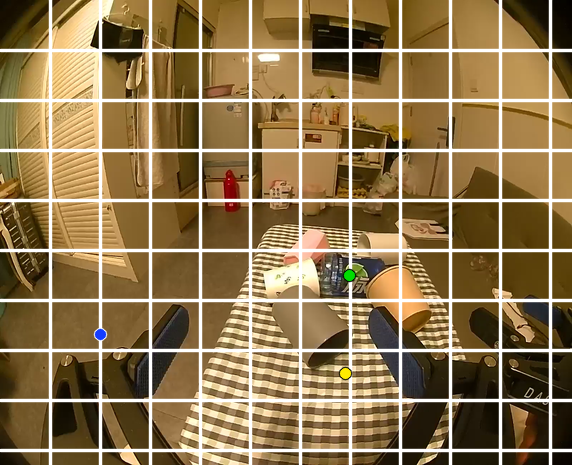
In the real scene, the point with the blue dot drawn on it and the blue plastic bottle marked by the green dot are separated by 114.5 centimeters, point to point.
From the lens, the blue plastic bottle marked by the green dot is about 34.3 centimeters away.
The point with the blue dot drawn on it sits 75.7 centimeters from the camera.
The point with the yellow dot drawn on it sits 24.4 centimeters from the camera.
